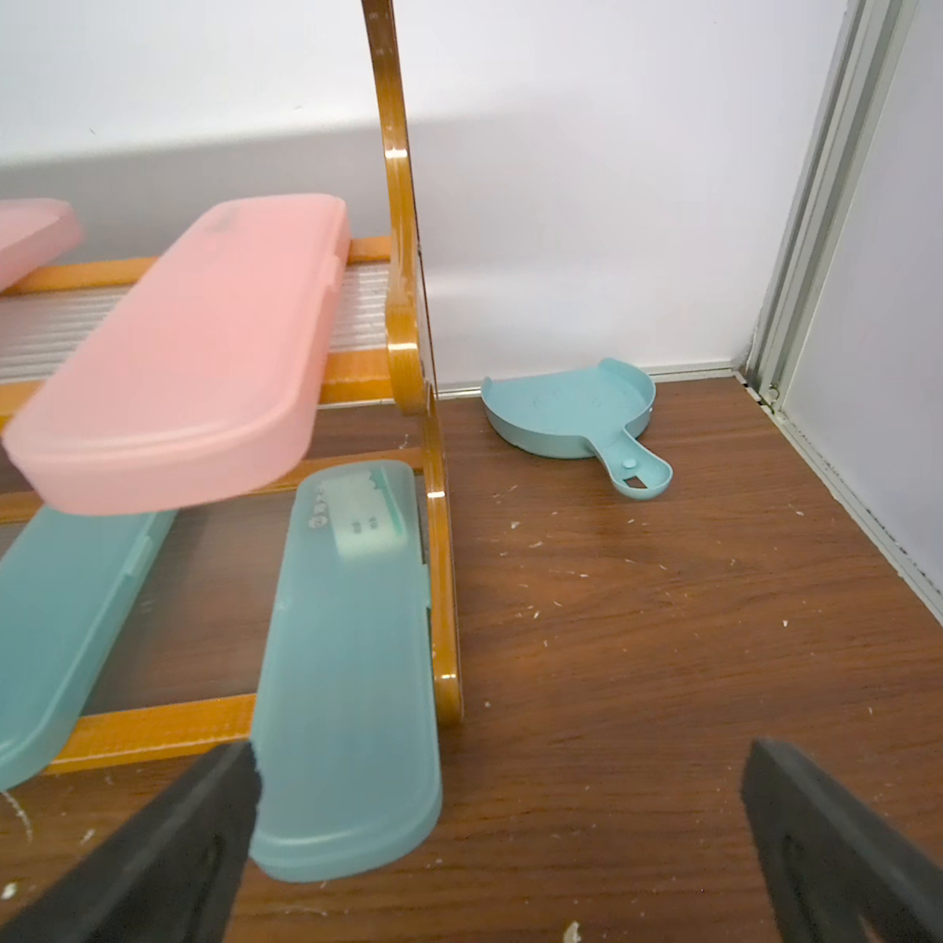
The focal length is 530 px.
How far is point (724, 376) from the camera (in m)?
0.500
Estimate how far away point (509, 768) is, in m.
0.240
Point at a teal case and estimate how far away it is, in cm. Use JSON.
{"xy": [342, 724], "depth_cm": 21.5}
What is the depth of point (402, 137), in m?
0.240
